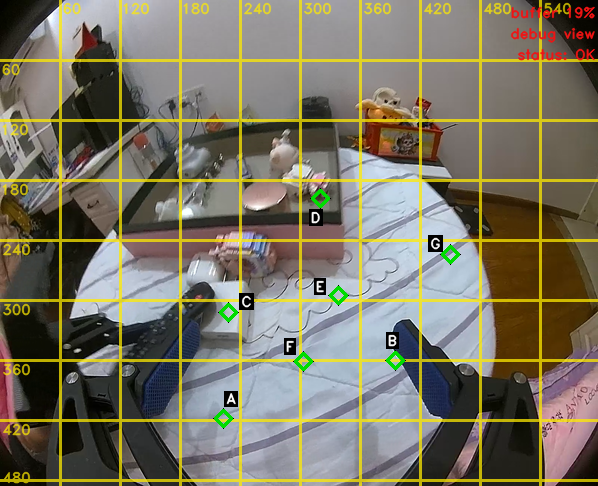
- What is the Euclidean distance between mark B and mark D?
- It's about 202 mm.
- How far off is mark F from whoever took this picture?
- Its depth is about 169 mm.
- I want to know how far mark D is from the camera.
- Looks like 278 mm.
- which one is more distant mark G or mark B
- That's mark G.
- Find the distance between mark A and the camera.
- It's 144 mm away.
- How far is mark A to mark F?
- roughly 82 mm
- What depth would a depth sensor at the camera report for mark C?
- I'd estimate 186 mm.
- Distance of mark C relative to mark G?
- 227 mm or so.
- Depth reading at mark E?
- Estimated at 200 mm.
